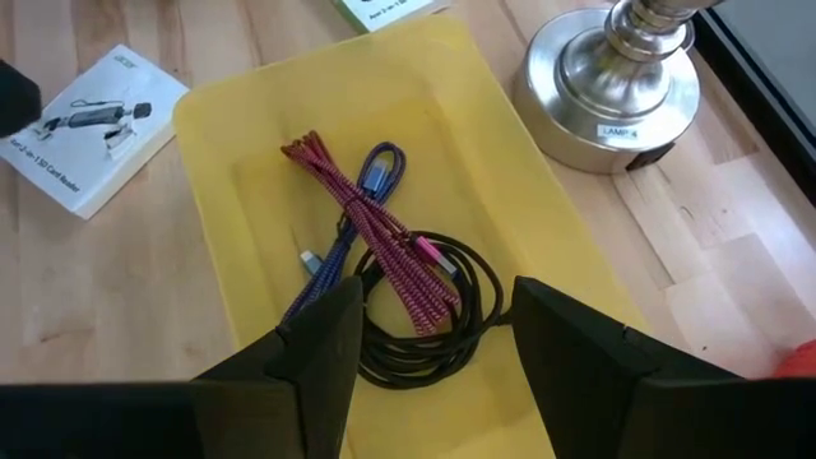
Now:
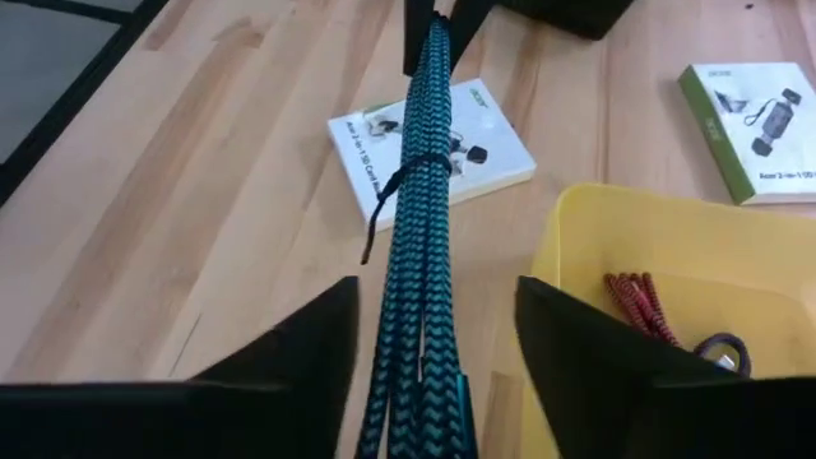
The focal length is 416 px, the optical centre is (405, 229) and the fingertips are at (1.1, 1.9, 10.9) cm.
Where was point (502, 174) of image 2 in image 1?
[170, 114]
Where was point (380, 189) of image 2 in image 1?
[69, 180]
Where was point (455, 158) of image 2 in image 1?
[124, 122]
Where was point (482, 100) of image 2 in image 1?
[130, 62]
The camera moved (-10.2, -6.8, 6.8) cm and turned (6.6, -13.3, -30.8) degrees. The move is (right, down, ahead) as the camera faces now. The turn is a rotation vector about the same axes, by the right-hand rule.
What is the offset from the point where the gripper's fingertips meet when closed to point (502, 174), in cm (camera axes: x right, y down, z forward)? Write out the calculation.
Match in image 1: (170, 114)
Lens distortion: small
Without the rotation = (170, 114) rotated by (-6.6, 13.3, 30.8) degrees = (353, 101)
Parallax in x = 353 - 502 = -149 px
Pixels from centre = 353 - 405 = -52 px
Depth = (focal length · move right - pixels from centre · move ahead) / parallax = (416 · (-10.2) - (-52) · 6.8) / (-149) = (-4243.2 - (-353.6)) / (-149) = -3889.6 / (-149) = 26.1 cm
Right of the camera = (x - centre x) · depth / focal length = (502 - 405) · 26.1 / 416 = 6.1 cm
Down from the camera = (y - centre y) · depth / focal length = (174 - 229) · 26.1 / 416 = -3.5 cm
Offset = (right, down, depth) - fingertips = (6.1, -3.5, 26.1) - (1.1, 1.9, 10.9) = (5.0, -5.4, 15.2) cm
Between the fingers? no
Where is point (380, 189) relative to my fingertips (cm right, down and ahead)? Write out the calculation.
Match in image 1: (69, 180)
Lens distortion: small
Without the rotation = (69, 180) rotated by (-6.6, 13.3, 30.8) degrees = (255, 112)
Parallax in x = 255 - 380 = -125 px
Pixels from centre = 255 - 405 = -150 px
Depth = (focal length · move right - pixels from centre · move ahead) / parallax = (416 · (-10.2) - (-150) · 6.8) / (-125) = (-4243.2 - (-1020)) / (-125) = -3223.2 / (-125) = 25.8 cm
Right of the camera = (x - centre x) · depth / focal length = (380 - 405) · 25.8 / 416 = -1.6 cm
Down from the camera = (y - centre y) · depth / focal length = (189 - 229) · 25.8 / 416 = -2.5 cm
Offset = (right, down, depth) - fingertips = (-1.6, -2.5, 25.8) - (1.1, 1.9, 10.9) = (-2.7, -4.4, 14.9) cm
Between the fingers? no
